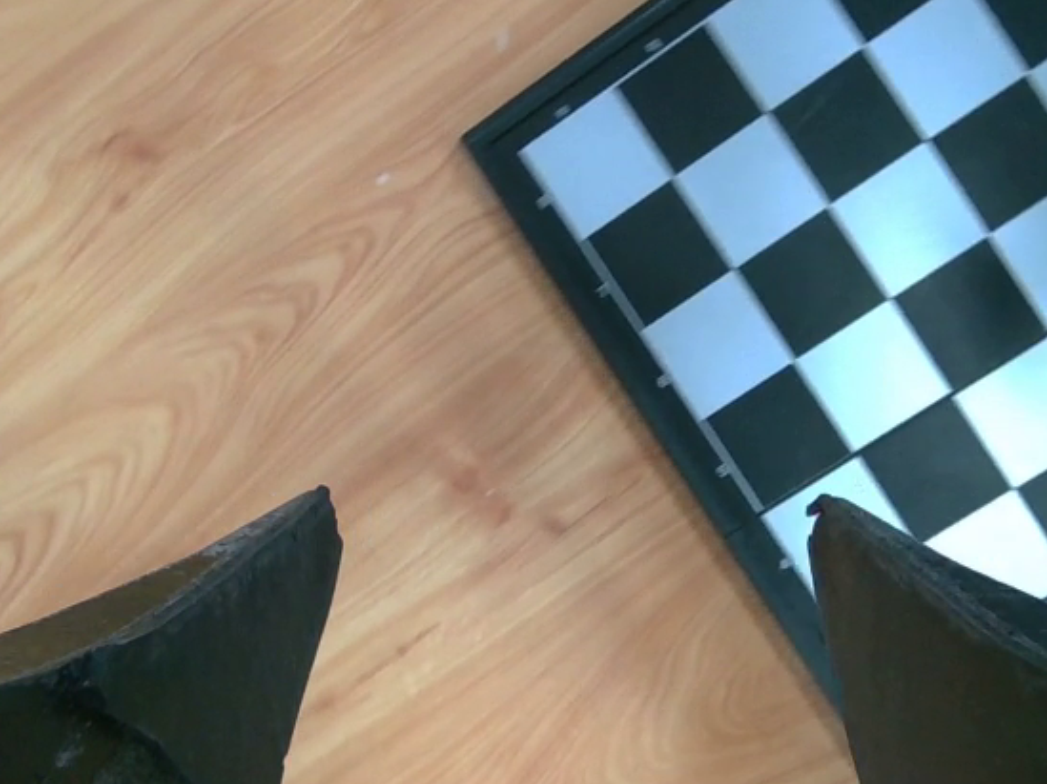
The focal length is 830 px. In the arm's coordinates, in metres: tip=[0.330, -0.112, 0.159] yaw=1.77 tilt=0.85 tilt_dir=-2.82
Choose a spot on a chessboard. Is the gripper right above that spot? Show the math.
Chessboard: at (939, 193)
Spot straight below the gripper: (632, 443)
Error right in the picture ~ 0.096 m
Error up in the picture ~ 0.083 m
Picture right, in the arm's axes = (cos(yaw), sin(yaw)) = (cos(1.77), sin(1.77)) = (-0.198, 0.980)
Picture up, in the arm's axes = (-sin(yaw), cos(yaw)) = (-0.980, -0.198)
Move = error right * picture right + error up * picture up = 0.096 * (-0.198, 0.980) + 0.083 * (-0.980, -0.198) = (-0.100, 0.078) m
New position = tip + move = (0.330, -0.112) + (-0.100, 0.078) = (0.230, -0.034) m
Length of the move = sqrt((-0.100)**2 + 0.078**2) = 0.127 m
Lined up (within 0.02 m)? 0.127 >= 0.02, so no
